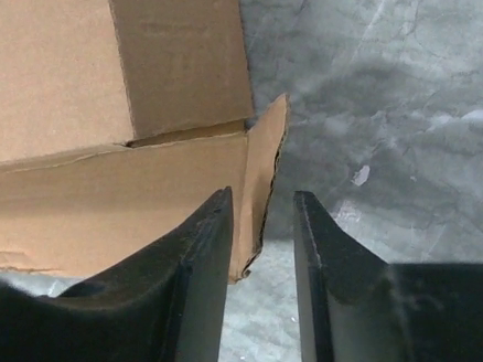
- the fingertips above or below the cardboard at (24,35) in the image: below
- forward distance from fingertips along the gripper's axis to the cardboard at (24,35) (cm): 3.7
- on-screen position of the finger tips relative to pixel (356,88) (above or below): below
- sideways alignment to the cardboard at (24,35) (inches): left 2.9
